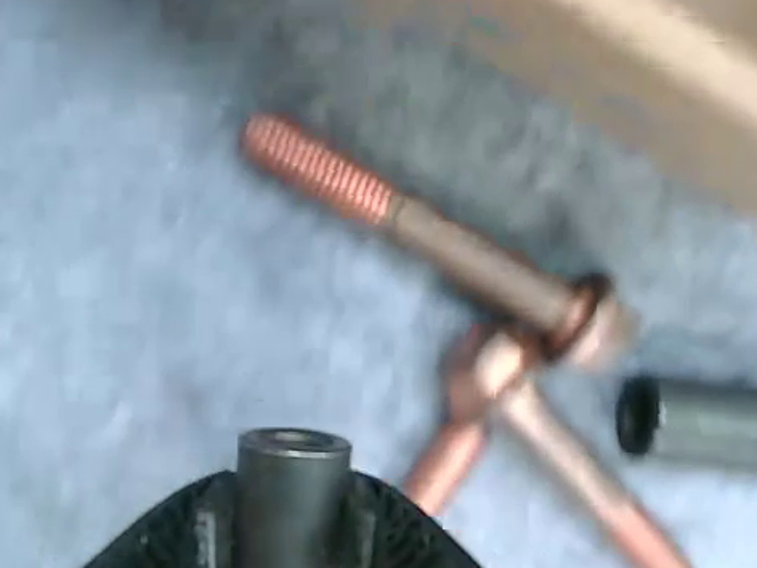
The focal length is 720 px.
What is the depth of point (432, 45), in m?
0.120
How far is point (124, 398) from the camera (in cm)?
14.0
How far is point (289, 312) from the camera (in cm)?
13.4
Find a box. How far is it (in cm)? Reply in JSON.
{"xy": [696, 61], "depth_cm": 7.5}
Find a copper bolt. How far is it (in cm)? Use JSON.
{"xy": [587, 326], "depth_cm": 12.2}
